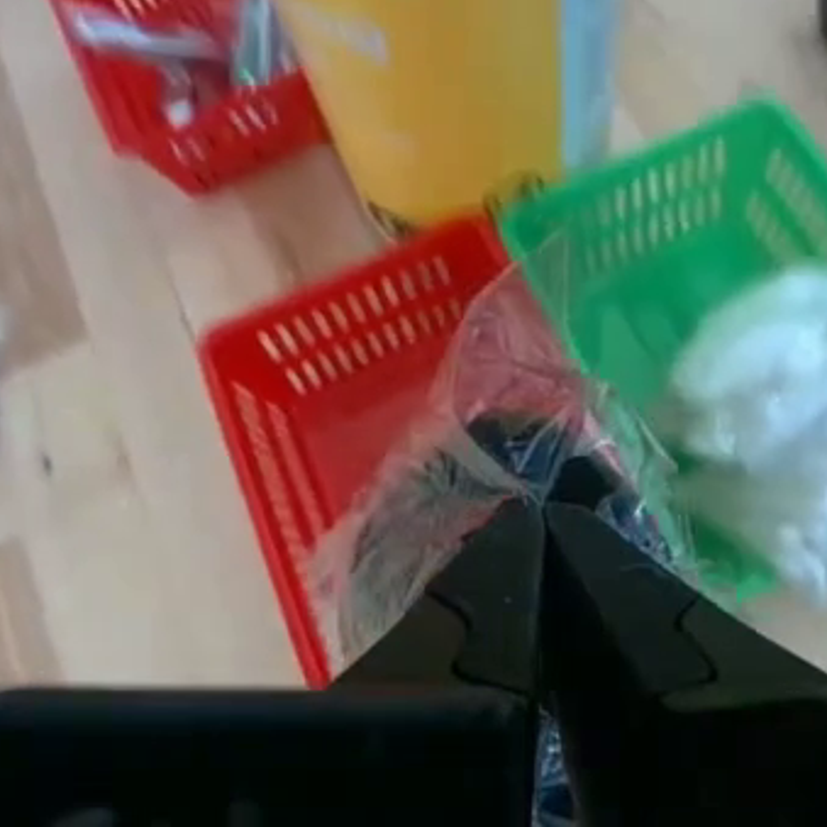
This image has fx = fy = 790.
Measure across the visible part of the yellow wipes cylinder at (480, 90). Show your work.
Actual size ≈ 9.6 cm
Edges: (315, 90), (608, 90)
Size in the image = 608 - 315 = 293 px
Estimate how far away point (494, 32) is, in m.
0.212
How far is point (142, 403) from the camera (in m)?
0.338
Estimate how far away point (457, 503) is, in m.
0.125
